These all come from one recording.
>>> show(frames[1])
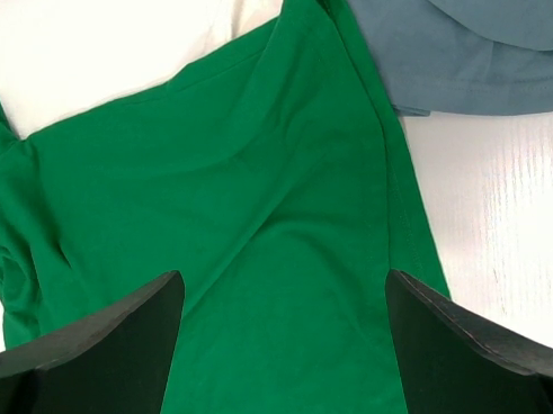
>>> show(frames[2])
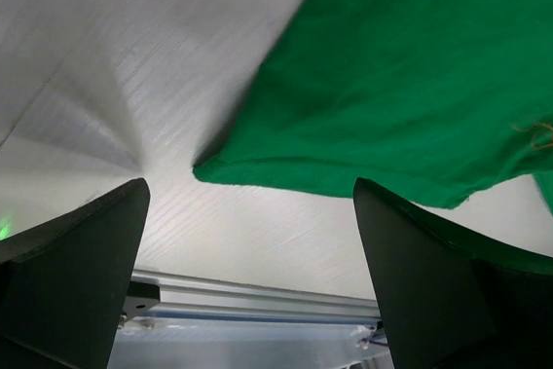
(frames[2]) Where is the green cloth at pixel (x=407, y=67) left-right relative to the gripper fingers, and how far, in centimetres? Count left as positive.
-5

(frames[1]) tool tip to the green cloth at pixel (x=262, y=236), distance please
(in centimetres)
23

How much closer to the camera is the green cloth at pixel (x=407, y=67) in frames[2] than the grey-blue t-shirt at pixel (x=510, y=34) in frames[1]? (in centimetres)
14

